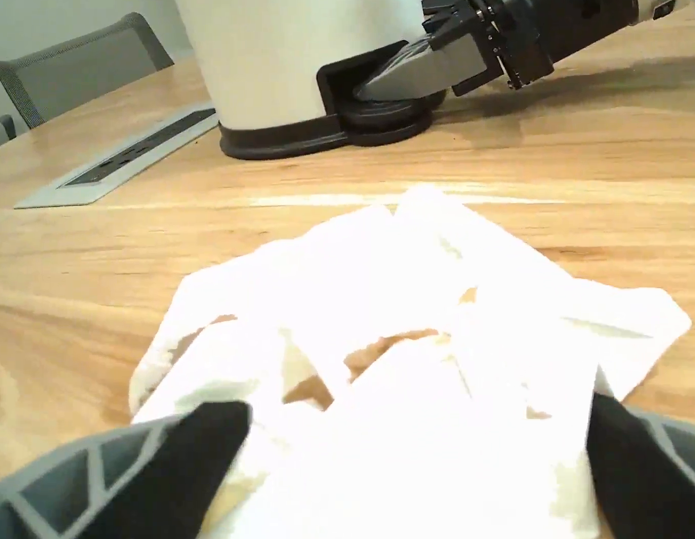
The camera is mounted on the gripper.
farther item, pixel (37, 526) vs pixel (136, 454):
Pixel (136, 454)
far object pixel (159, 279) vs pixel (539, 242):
Pixel (159, 279)
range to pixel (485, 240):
0.16 m
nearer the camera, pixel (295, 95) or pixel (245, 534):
Pixel (245, 534)
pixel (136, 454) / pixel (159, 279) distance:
0.16 m
